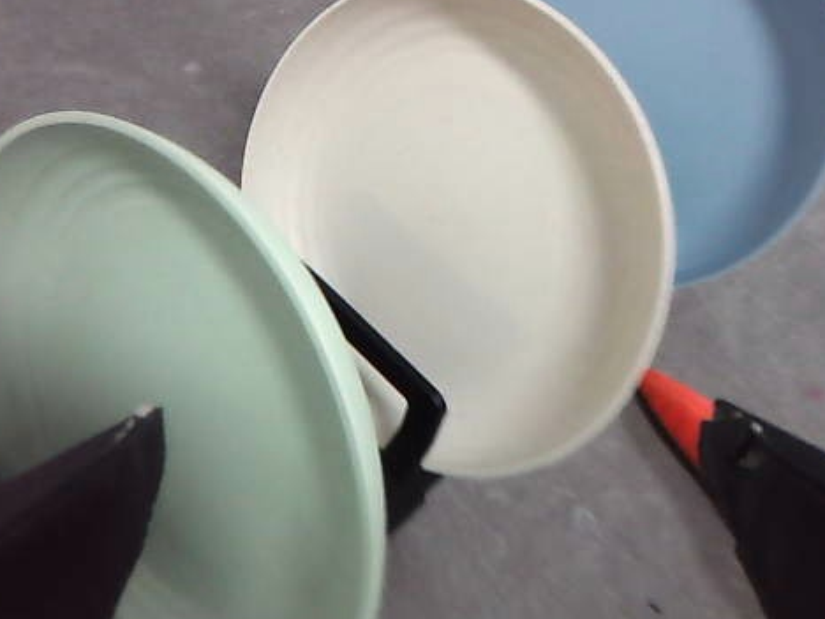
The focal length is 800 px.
After flipping this image so left swaps with right, is the green plate at (117, 277) on the left or right?
[A] left
[B] right

[B] right

To move the blue plate at (709, 7) farther from the middle of the picture, which way would it have to go, right or left?
[A] right
[B] left

[A] right

